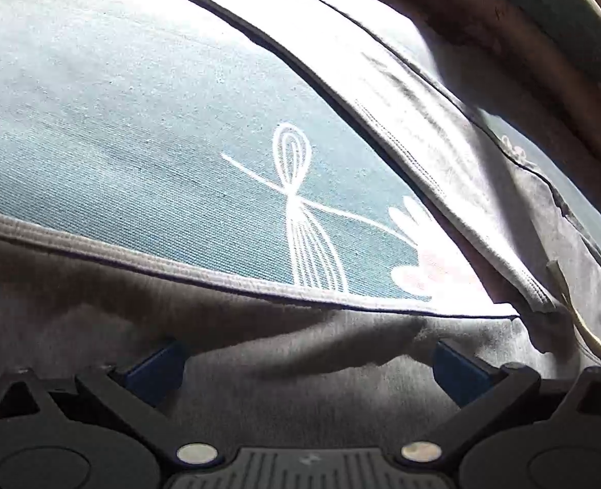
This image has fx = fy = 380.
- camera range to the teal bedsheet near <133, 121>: 194 millimeters
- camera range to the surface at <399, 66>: 402 millimeters
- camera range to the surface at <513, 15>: 678 millimeters
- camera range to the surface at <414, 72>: 418 millimeters
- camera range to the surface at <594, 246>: 416 millimeters
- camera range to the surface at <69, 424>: 61 millimeters
